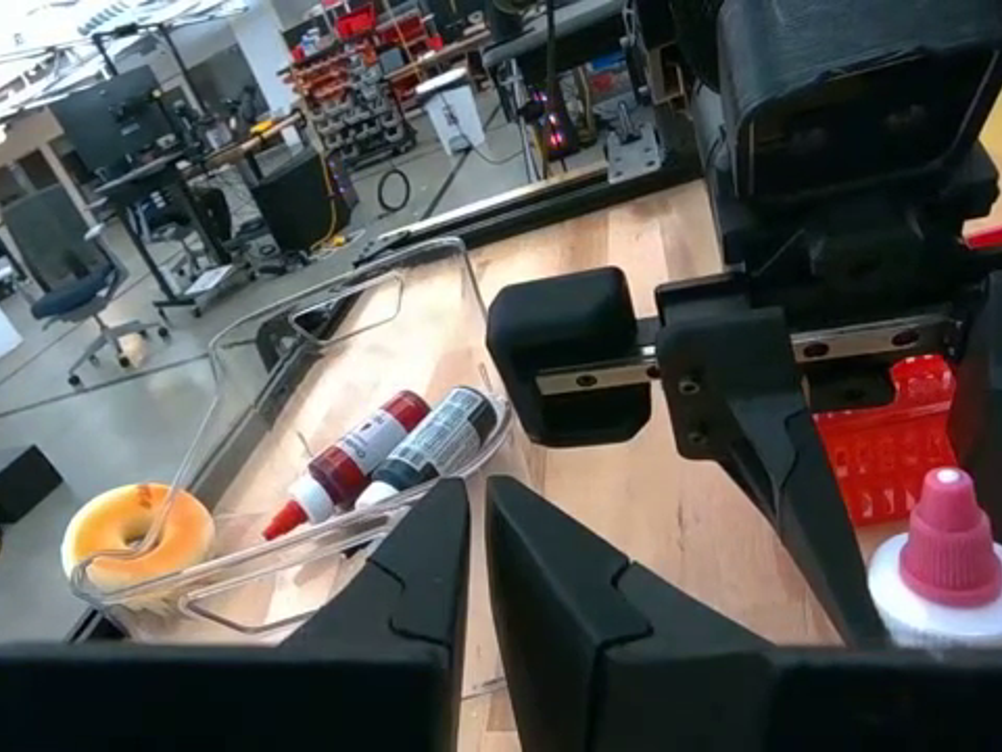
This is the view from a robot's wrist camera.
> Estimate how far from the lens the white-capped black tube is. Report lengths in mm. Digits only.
366
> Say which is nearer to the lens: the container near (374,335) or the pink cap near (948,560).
pink cap
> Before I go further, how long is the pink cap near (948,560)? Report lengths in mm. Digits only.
25
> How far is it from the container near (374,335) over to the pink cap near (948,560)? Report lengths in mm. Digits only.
532
